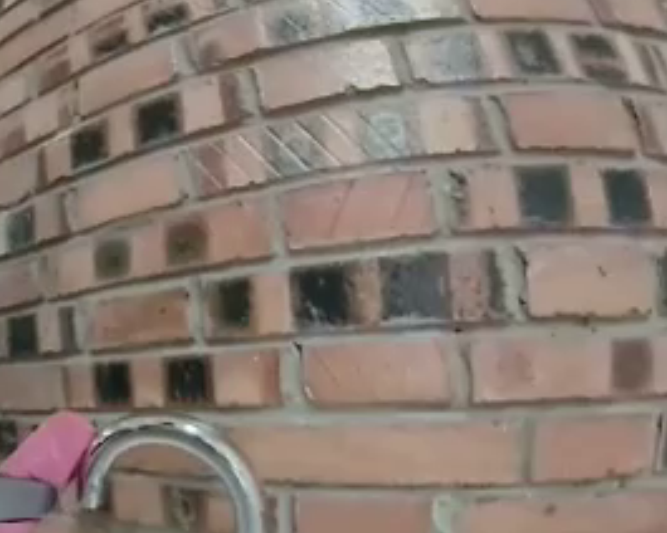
- Euclidean distance the surface at 149,531 to the surface at 252,448: 14.4 cm
- spout position in the image: 247,514
- distance from the surface at 235,408 to the surface at 492,222: 24.3 cm
